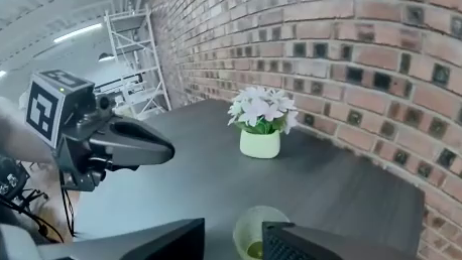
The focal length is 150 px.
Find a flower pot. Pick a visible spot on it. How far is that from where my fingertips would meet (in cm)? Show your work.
Where the fingertips would meet: pixel (223, 216), depth ≈ 10.7 cm
Flower pot: pixel (257, 146), depth ≈ 43.7 cm
Forward = object depth − fingertip depth = 43.7 − 10.7 = 33.0 cm
Right of the fingertips ≈ 8.0 cm
Down from the fingertips ≈ -4.8 cm
Total distance = √(forward² + right² + down²) = √(33.0² + 8.0² + (-4.8)²) = 34.3 cm
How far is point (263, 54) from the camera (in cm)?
56.5
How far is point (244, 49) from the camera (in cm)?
63.7
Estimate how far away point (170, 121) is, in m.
0.78
